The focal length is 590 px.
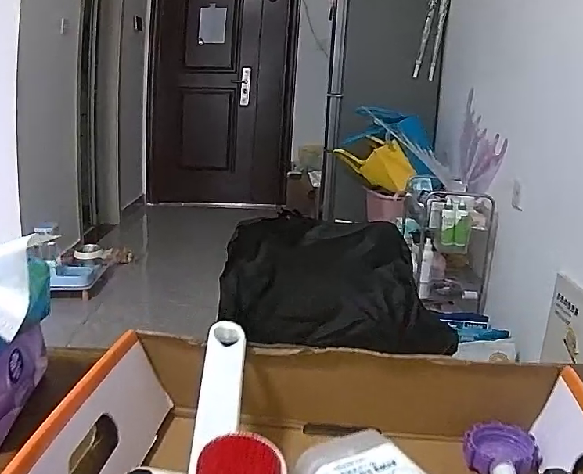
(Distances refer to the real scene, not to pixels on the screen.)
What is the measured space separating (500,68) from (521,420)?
186.5 cm

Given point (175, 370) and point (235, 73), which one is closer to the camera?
point (175, 370)

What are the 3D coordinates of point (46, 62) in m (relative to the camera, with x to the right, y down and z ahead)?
(-1.262, -0.932, 2.751)

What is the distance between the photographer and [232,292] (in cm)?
142.8

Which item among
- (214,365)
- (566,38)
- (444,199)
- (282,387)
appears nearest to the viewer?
(214,365)

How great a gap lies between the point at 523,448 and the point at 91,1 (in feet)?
12.515

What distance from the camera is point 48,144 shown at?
9.471 ft

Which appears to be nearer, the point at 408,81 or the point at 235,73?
the point at 408,81

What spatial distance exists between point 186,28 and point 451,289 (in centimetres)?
339.3

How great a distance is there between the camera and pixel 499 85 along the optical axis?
2006mm

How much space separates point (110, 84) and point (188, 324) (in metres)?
2.150

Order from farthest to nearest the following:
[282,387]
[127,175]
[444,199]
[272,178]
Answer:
[272,178] > [127,175] > [444,199] > [282,387]

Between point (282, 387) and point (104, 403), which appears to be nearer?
point (104, 403)

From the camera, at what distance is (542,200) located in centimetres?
158.9

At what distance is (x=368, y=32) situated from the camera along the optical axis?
111.37 inches

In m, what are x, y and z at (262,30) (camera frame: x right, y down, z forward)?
(-0.254, -1.660, 4.489)

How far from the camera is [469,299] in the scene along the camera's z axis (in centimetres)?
202.2

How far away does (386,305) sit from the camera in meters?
1.476

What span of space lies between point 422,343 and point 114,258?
2.235m

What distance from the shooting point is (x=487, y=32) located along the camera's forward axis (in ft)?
7.038

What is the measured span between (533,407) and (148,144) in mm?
4575

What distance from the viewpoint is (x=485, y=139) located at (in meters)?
2.136

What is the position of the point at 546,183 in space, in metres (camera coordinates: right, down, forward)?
(0.723, -0.172, 1.571)
